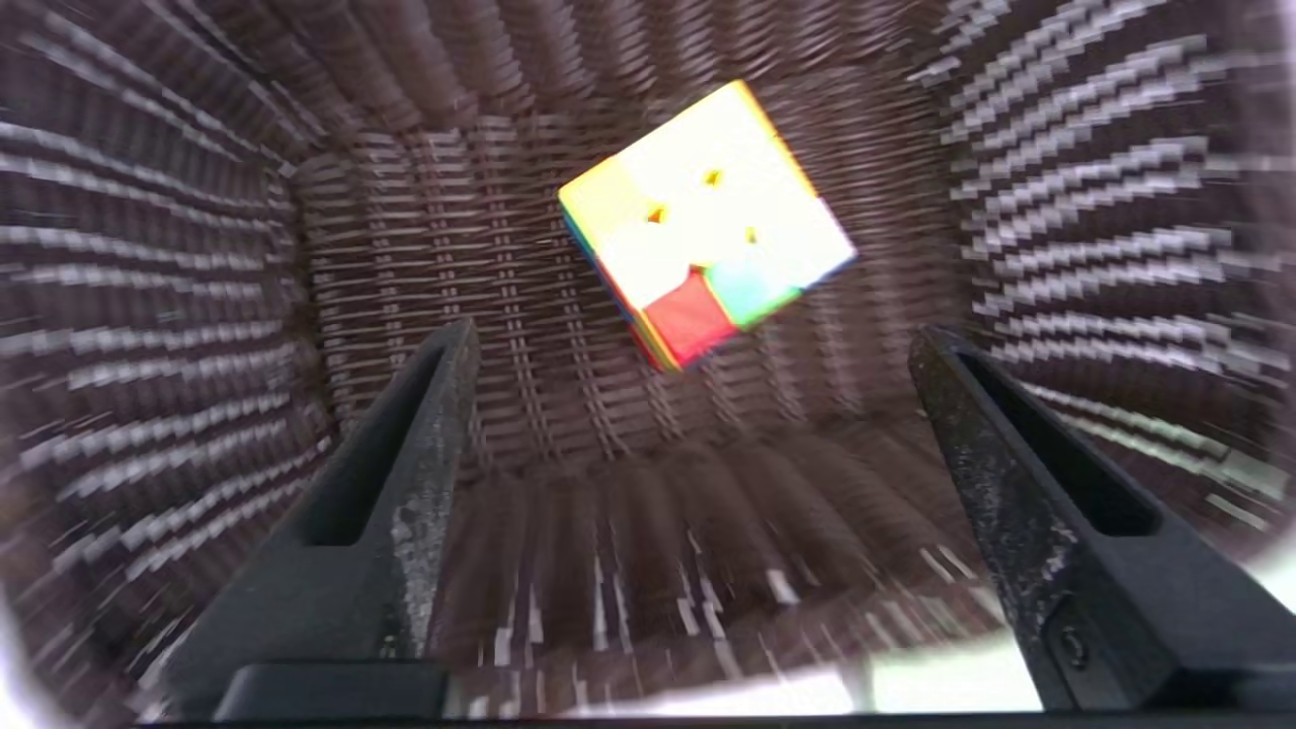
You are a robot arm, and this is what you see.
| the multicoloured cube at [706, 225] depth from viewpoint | 7.1 inches |
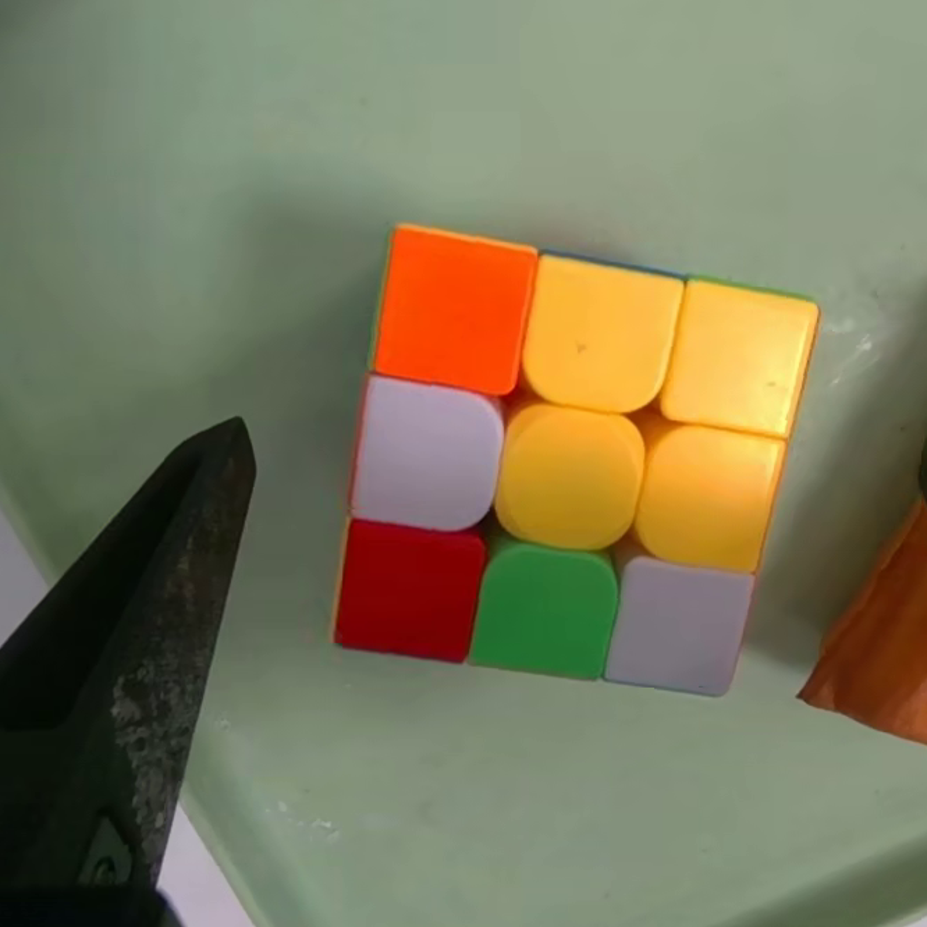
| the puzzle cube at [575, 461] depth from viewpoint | 4.6 inches |
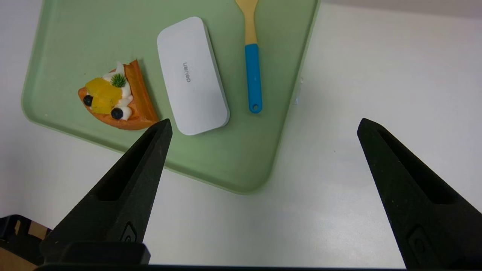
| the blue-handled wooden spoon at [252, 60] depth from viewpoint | 10.5 inches |
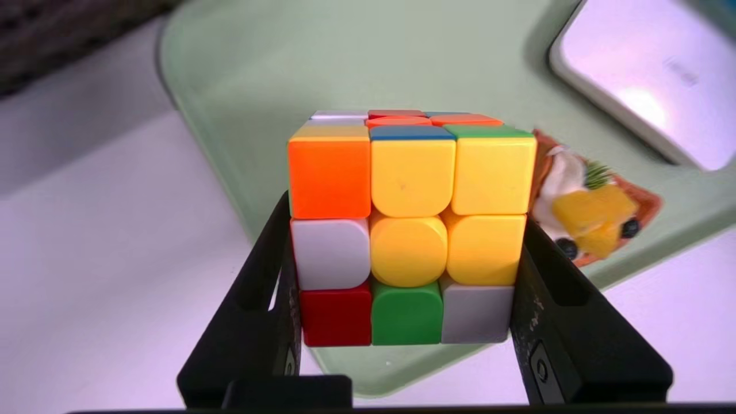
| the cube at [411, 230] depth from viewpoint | 3.9 inches |
